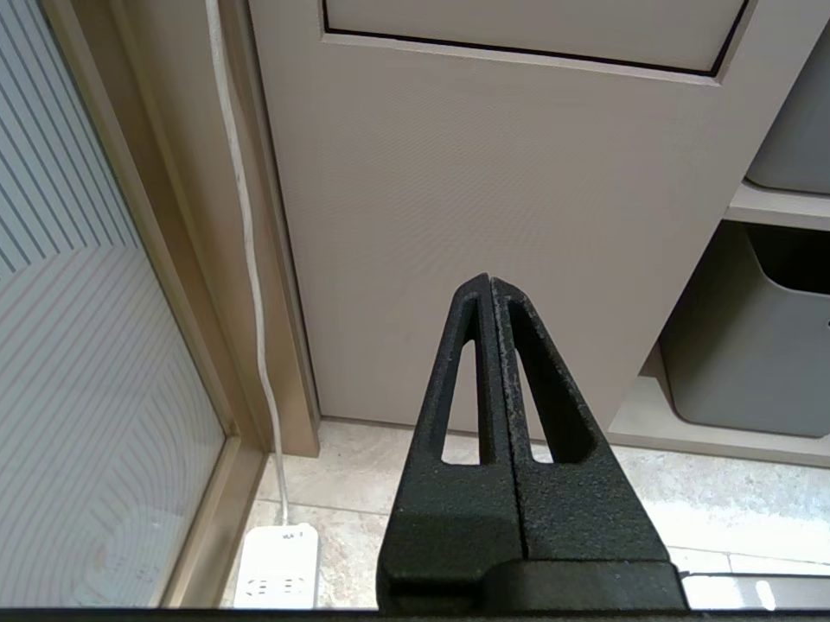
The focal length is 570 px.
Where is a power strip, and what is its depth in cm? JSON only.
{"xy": [277, 573], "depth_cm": 70.3}
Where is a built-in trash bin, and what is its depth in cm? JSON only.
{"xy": [815, 312], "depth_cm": 62.6}
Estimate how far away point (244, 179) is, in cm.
44.2
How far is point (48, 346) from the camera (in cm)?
37.6
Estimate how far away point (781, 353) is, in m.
0.689
